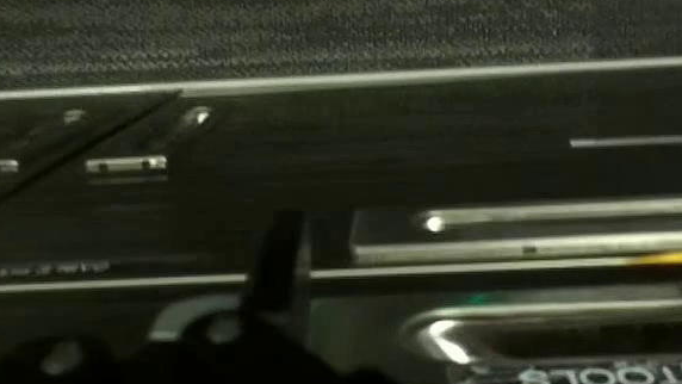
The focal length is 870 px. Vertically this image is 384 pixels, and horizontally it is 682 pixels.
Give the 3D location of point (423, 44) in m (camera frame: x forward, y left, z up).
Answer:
(1.022, -0.098, 0.172)

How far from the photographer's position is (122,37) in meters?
1.050

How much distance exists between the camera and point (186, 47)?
3.432 feet

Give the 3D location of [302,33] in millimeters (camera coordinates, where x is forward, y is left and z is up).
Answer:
(1030, 44, 185)

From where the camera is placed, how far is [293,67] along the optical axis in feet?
3.417

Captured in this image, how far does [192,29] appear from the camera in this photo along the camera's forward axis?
3.410 ft

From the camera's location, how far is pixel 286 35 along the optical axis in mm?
1033

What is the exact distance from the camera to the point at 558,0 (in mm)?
996

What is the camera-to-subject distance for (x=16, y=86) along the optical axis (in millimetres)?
1078

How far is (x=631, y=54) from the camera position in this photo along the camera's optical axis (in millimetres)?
1006

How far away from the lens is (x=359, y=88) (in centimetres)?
76.6
